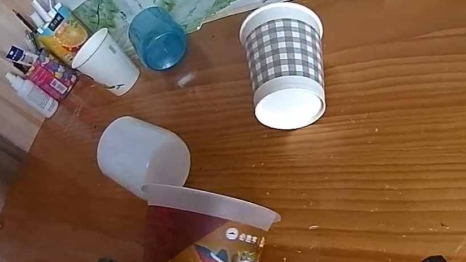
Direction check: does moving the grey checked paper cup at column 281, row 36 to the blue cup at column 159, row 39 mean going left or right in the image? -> left
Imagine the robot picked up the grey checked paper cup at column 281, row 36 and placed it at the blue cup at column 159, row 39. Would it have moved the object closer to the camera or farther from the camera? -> farther
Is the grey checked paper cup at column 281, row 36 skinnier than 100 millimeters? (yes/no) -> yes
